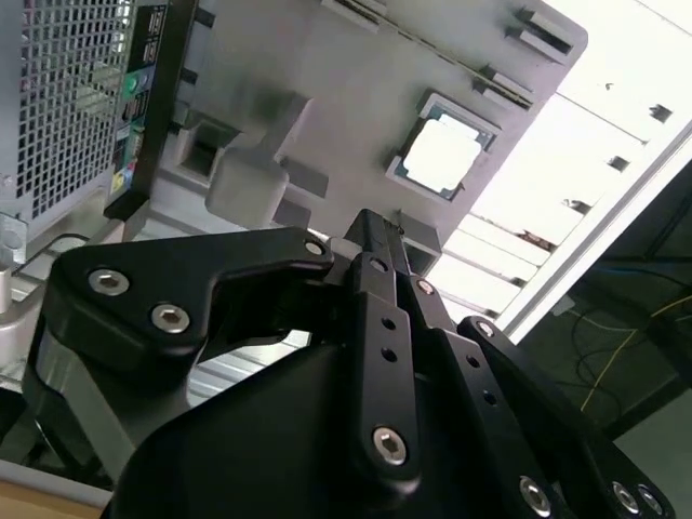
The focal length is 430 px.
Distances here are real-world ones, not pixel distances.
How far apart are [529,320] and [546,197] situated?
0.400 ft

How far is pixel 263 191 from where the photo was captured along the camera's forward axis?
7.07 inches

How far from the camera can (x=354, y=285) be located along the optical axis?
11.2cm

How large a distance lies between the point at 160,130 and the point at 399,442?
0.294 metres

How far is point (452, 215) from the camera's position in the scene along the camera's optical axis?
0.334 m

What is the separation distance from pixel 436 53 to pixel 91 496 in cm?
104.5

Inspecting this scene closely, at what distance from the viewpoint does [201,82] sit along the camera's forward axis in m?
0.291

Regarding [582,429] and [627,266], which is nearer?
[582,429]

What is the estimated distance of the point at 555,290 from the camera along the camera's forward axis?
372 millimetres

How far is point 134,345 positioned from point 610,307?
5.085 feet

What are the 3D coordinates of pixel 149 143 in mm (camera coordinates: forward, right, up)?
(302, -138, 80)

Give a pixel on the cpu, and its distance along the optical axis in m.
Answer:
(444, 157), 0.294 m

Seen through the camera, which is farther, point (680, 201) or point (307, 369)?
point (680, 201)

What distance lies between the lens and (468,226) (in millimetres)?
345

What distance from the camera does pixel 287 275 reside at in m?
0.107

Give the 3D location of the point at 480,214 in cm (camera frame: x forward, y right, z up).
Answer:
(33.9, 10.8, 3.3)

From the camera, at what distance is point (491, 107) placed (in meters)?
0.288

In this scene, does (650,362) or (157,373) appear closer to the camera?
(157,373)

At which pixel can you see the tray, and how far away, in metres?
[325, 97], 0.291 metres
